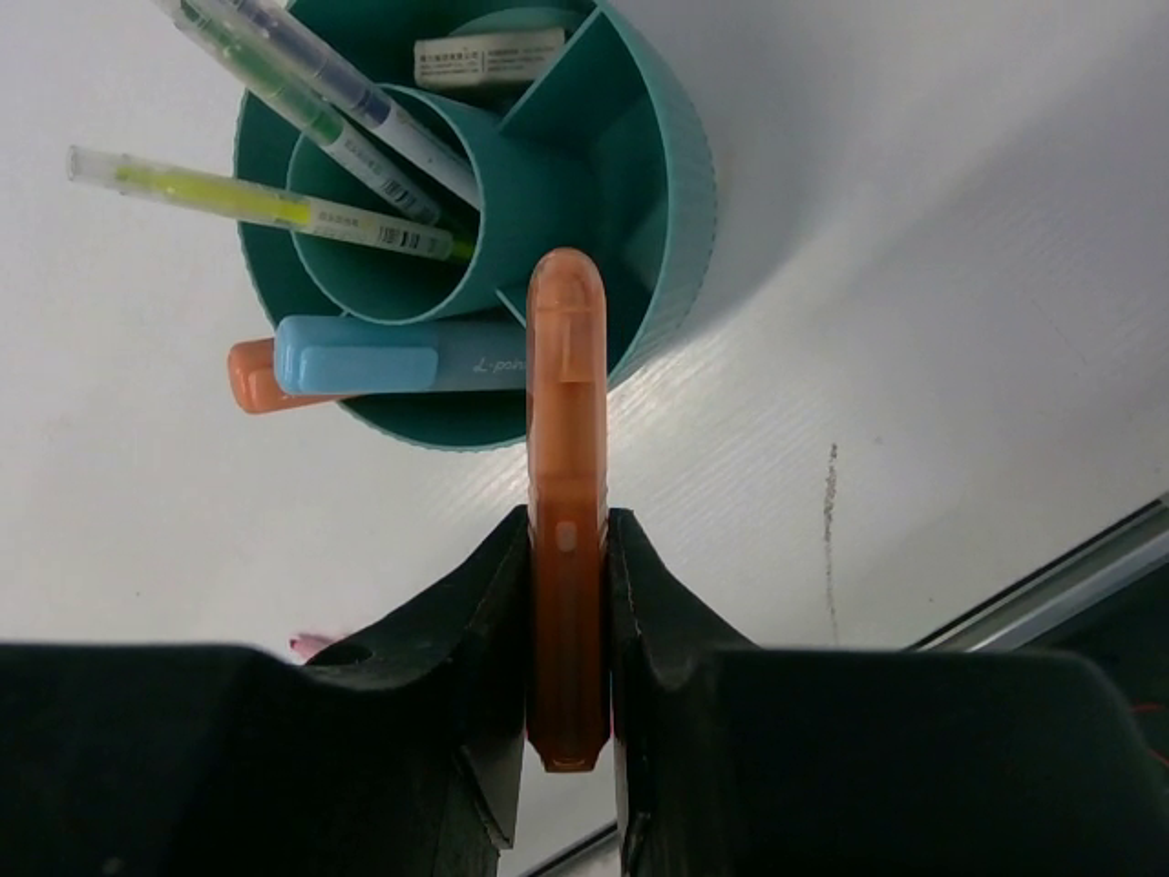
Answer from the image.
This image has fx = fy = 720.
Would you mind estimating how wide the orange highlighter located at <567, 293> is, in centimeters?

1.2 cm.

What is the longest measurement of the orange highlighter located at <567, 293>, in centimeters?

8.0 cm.

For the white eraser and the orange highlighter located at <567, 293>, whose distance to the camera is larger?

The white eraser.

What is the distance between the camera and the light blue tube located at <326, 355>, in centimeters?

20.1 cm.

